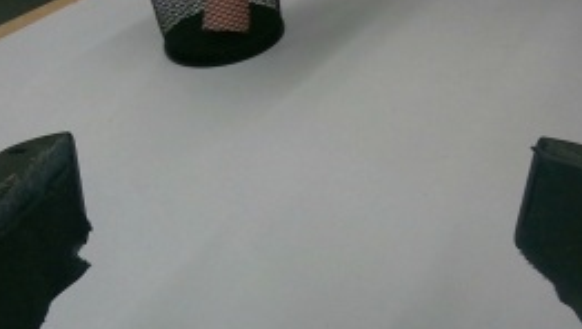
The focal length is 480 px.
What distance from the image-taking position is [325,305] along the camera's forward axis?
0.526ft

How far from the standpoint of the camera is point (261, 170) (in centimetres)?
22.0

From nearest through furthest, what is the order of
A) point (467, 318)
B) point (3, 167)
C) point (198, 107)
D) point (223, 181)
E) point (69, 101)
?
point (3, 167) < point (467, 318) < point (223, 181) < point (198, 107) < point (69, 101)

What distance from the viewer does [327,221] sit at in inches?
7.50

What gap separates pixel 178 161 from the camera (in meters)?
0.232

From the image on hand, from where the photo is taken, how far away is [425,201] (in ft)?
0.634

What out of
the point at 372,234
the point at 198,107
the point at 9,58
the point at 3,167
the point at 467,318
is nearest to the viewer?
the point at 3,167

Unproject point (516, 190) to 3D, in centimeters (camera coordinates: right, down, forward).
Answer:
(8.8, 1.0, 19.2)

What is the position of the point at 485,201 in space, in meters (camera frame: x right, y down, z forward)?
(0.075, 0.014, 0.190)

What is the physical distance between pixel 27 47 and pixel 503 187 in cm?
35.7

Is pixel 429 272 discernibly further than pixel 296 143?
No

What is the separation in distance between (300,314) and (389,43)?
0.193 m

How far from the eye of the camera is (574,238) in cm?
8.1

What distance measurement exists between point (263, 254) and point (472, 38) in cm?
19.2

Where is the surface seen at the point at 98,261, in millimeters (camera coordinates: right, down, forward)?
(-77, 39, 187)

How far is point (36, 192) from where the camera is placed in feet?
0.251

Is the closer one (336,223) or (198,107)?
(336,223)

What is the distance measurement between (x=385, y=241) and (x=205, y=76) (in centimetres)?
16.6

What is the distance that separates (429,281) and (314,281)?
0.128ft

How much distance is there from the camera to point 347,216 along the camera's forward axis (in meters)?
0.192

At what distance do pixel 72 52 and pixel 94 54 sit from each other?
24mm

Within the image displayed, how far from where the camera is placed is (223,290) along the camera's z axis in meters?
0.170
